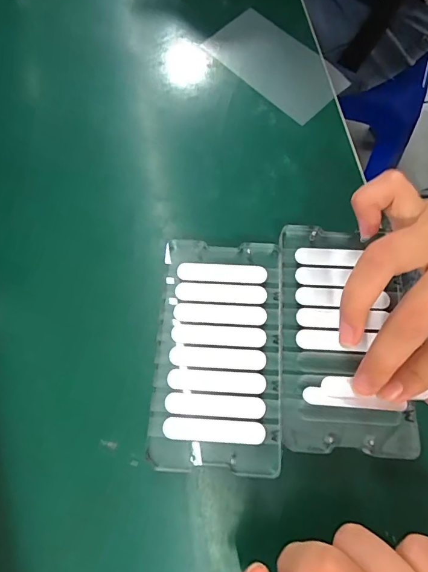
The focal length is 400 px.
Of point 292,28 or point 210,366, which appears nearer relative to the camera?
point 210,366

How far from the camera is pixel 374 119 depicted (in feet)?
2.207

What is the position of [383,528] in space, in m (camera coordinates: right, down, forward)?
(0.084, 0.120, 0.208)

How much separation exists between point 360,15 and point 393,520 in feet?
1.849

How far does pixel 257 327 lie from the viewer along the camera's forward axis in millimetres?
224

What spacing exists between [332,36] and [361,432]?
1.708 feet

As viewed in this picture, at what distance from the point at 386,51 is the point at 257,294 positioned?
1.689 ft

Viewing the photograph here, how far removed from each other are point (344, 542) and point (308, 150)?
0.719 feet

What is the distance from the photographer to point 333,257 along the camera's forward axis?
233 millimetres

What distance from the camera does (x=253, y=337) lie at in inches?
8.77

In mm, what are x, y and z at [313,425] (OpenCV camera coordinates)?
(51, 71, 210)

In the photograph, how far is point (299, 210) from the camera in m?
0.256

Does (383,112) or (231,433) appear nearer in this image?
(231,433)

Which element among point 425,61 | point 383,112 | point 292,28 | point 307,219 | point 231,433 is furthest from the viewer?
point 383,112

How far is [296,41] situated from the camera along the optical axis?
29.0 centimetres

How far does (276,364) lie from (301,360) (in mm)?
14

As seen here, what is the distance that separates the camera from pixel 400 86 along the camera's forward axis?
0.626m

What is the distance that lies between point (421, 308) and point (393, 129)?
616mm

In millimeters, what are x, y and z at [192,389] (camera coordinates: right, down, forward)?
(-11, 55, 217)

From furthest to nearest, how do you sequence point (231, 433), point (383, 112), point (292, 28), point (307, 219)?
point (383, 112) > point (292, 28) > point (307, 219) > point (231, 433)

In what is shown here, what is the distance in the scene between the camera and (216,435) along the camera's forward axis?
210mm

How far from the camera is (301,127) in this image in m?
0.271
